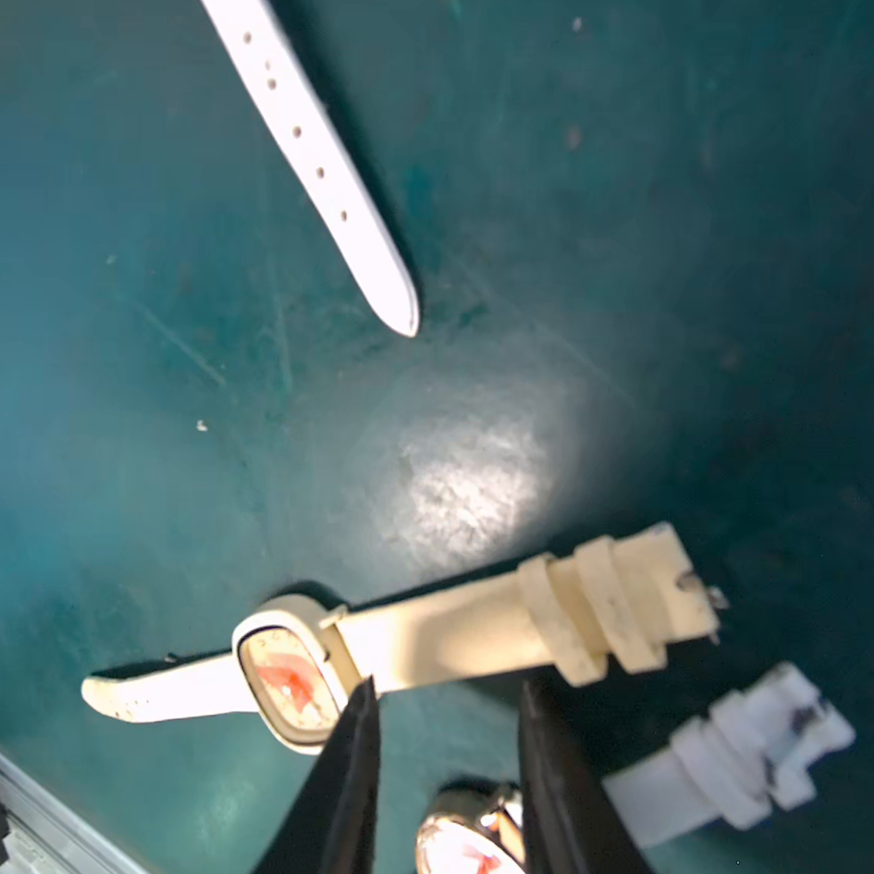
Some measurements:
left or right the slim white-strapped wristwatch @ (620, 599) = right
the round dial @ (296, 698) left or right of hand = left
